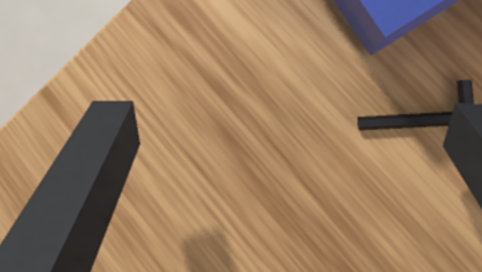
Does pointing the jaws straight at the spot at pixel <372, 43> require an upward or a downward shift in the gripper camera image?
Up.

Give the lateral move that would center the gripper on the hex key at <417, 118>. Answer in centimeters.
Right 3.7 centimeters.

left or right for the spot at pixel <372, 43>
Right.

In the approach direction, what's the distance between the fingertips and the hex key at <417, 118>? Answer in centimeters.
1.3 centimeters.

